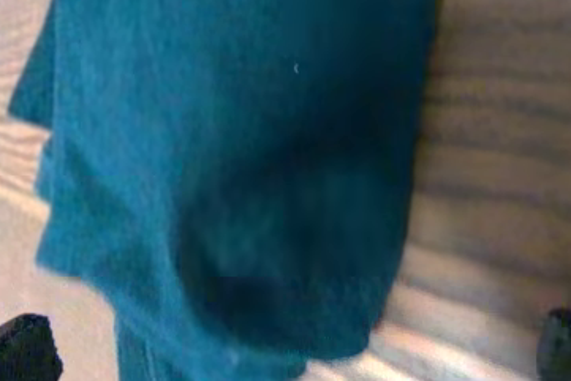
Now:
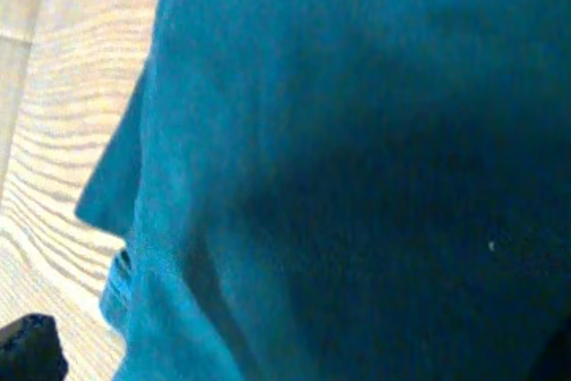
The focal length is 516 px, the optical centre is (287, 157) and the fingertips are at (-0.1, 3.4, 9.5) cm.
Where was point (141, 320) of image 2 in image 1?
[61, 182]
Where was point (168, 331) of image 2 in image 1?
[81, 182]
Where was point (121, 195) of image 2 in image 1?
[44, 90]
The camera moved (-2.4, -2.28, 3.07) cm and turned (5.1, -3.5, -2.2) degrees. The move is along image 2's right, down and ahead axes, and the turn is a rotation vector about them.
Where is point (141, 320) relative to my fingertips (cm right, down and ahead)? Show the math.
In image 1: (61, 182)
Lens distortion: small
Without the rotation = (61, 182) rotated by (-5.1, 3.5, 2.2) degrees = (94, 219)
Disparity in y = 219 − 320 = -101 px
Pixels from centre = 219 − 157 = 62 px
Depth = (focal length × move down − pixels from centre × move ahead) ÷ disparity = (516 × (-2.28) − 62 × 3.07) ÷ (-101) = (-1176.48 − 190.34) ÷ (-101) = -1366.82 ÷ (-101) = 13.5 cm
Right of the camera = (x − centre x) × depth ÷ focal length = (141 − 287) × 13.5 ÷ 516 = -3.8 cm
Down from the camera = (y − centre y) × depth ÷ focal length = (320 − 157) × 13.5 ÷ 516 = 4.3 cm
Offset = (right, down, depth) − fingertips = (-3.8, 4.3, 13.5) − (-0.1, 3.4, 9.5) = (-3.7, 0.9, 4.0) cm
Between the fingers? no
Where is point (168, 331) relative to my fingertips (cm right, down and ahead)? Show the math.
In image 1: (81, 182)
Lens distortion: small
Without the rotation = (81, 182) rotated by (-5.1, 3.5, 2.2) degrees = (114, 220)
Disparity in y = 220 − 331 = -111 px
Pixels from centre = 220 − 157 = 63 px
Depth = (focal length × move down − pixels from centre × move ahead) ÷ disparity = (516 × (-2.28) − 63 × 3.07) ÷ (-111) = (-1176.48 − 193.41) ÷ (-111) = -1369.89 ÷ (-111) = 12.3 cm
Right of the camera = (x − centre x) × depth ÷ focal length = (168 − 287) × 12.3 ÷ 516 = -2.8 cm
Down from the camera = (y − centre y) × depth ÷ focal length = (331 − 157) × 12.3 ÷ 516 = 4.1 cm
Offset = (right, down, depth) − fingertips = (-2.8, 4.1, 12.3) − (-0.1, 3.4, 9.5) = (-2.7, 0.7, 2.8) cm
Between the fingers? no
